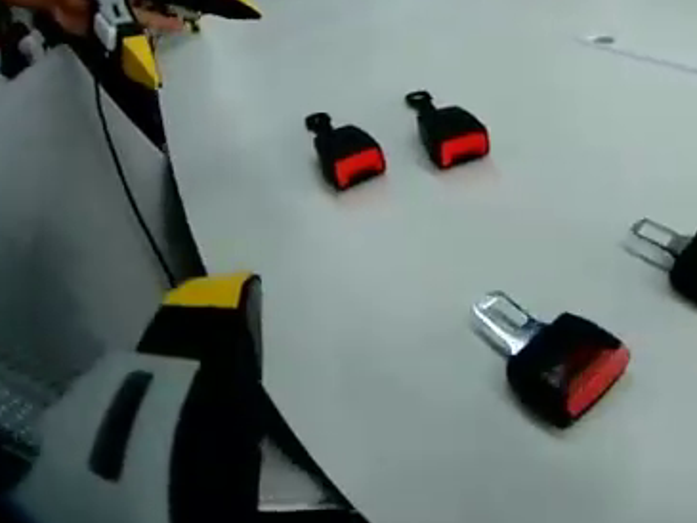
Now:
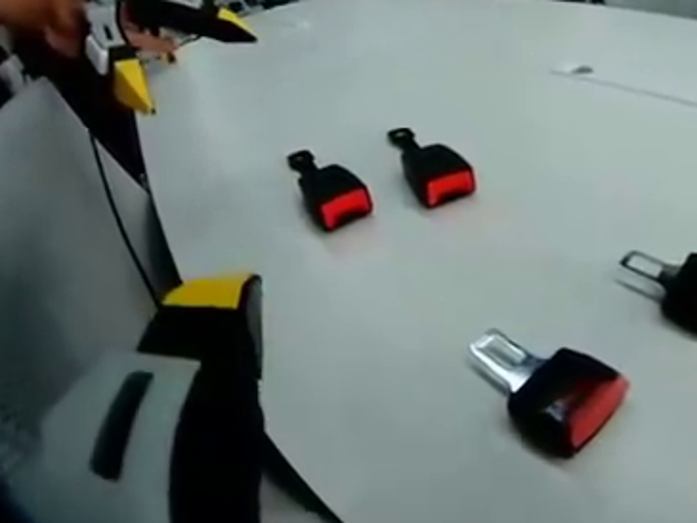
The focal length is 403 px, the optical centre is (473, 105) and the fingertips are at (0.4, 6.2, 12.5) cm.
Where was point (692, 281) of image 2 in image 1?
out of view
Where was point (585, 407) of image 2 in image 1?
[584, 375]
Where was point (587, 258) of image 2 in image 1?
[597, 224]
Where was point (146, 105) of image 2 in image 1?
[153, 80]
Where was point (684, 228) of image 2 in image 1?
out of view
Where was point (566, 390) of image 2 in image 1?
[566, 356]
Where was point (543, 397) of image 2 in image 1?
[542, 362]
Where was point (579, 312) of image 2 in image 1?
[586, 277]
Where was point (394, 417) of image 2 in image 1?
[393, 378]
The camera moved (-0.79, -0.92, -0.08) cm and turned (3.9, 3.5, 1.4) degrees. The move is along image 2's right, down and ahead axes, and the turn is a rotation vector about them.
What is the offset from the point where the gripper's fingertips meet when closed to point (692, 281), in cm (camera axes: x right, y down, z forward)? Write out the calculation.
Match in image 1: out of view, so can't triangulate
Depth by eye ~ 20.7 cm
Right of the camera ~ 13.6 cm
Down from the camera ~ 10.9 cm
Offset = (right, down, depth) - fingertips = (13.6, 10.9, 20.7) - (0.4, 6.2, 12.5) = (13.2, 4.7, 8.2) cm
Would the fingertips close on that exact spot? no
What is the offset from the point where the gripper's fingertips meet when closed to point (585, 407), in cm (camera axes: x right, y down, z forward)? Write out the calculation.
Match in image 1: (584, 375)
Lens distortion: too large to triangulate
Depth by eye ~ 14.5 cm
Right of the camera ~ 5.2 cm
Down from the camera ~ 14.2 cm
Offset = (right, down, depth) - fingertips = (5.2, 14.2, 14.5) - (0.4, 6.2, 12.5) = (4.8, 8.0, 2.0) cm
Would the fingertips close on that exact spot? no
